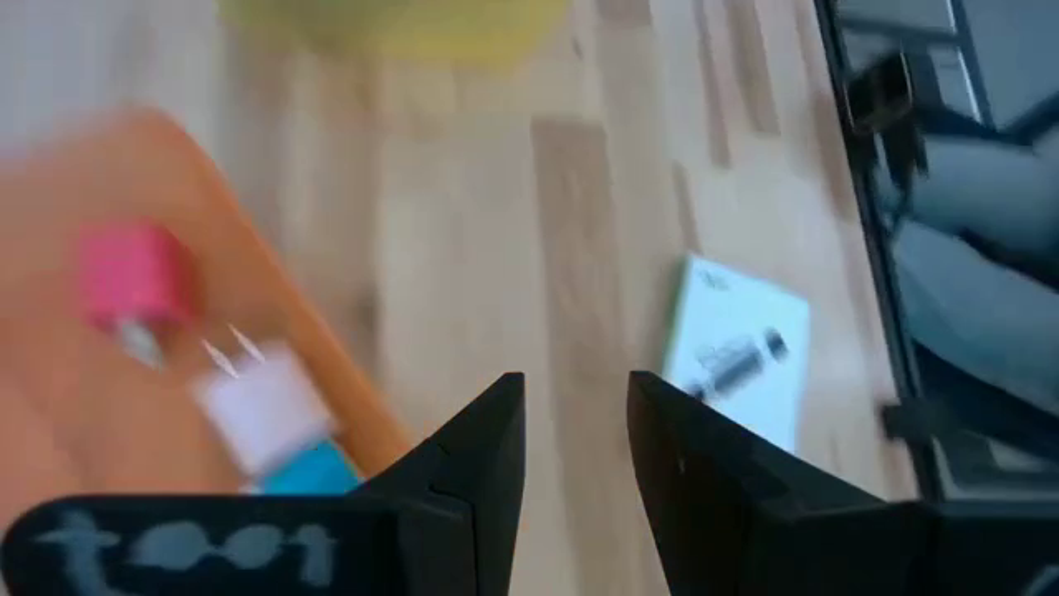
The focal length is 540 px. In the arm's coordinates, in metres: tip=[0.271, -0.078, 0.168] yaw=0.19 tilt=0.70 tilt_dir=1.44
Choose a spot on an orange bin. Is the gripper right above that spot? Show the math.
Orange bin: at (105, 427)
Going straight down, the gripper lands at: (465, 445)
Gap right in the image: about -0.158 m
Gap up in the image: about 0.004 m
Image right, in the arm's axes = (cos(yaw), sin(yaw)) = (cos(0.19), sin(0.19)) = (0.982, 0.189)
Image up, in the arm's axes = (-sin(yaw), cos(yaw)) = (-0.189, 0.982)
Move = gap right * image right + gap up * image up = -0.158 * (0.982, 0.189) + 0.004 * (-0.189, 0.982) = (-0.156, -0.026) m
New position = tip + move = (0.271, -0.078) + (-0.156, -0.026) = (0.115, -0.104) m
Length of the move = sqrt((-0.156)^2 + (-0.026)^2) = 0.158 m
Lined up (within 0.02 m)? 0.158 >= 0.02, so no
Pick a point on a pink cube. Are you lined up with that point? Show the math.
Pink cube: at (134, 257)
Going straight down, the gripper lands at: (465, 445)
Gap right in the image: about -0.146 m
Gap up in the image: about 0.071 m
Image right, in the arm's axes = (cos(yaw), sin(yaw)) = (cos(0.19), sin(0.19)) = (0.982, 0.189)
Image up, in the arm's axes = (-sin(yaw), cos(yaw)) = (-0.189, 0.982)
Move = gap right * image right + gap up * image up = -0.146 * (0.982, 0.189) + 0.071 * (-0.189, 0.982) = (-0.157, 0.042) m
New position = tip + move = (0.271, -0.078) + (-0.157, 0.042) = (0.114, -0.036) m
Length of the move = sqrt((-0.157)^2 + 0.042^2) = 0.163 m
Lined up (within 0.02 m)? 0.163 >= 0.02, so no
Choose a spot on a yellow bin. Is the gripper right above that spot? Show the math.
Yellow bin: at (472, 32)
Going straight down, the gripper lands at: (465, 445)
Gap right in the image: about -0.010 m
Gap up in the image: about 0.215 m
Image right, in the arm's axes = (cos(yaw), sin(yaw)) = (cos(0.19), sin(0.19)) = (0.982, 0.189)
Image up, in the arm's axes = (-sin(yaw), cos(yaw)) = (-0.189, 0.982)
Move = gap right * image right + gap up * image up = -0.010 * (0.982, 0.189) + 0.215 * (-0.189, 0.982) = (-0.050, 0.209) m
New position = tip + move = (0.271, -0.078) + (-0.050, 0.209) = (0.221, 0.131) m
Length of the move = sqrt((-0.050)^2 + 0.209^2) = 0.215 m
Lined up (within 0.02 m)? 0.215 >= 0.02, so no
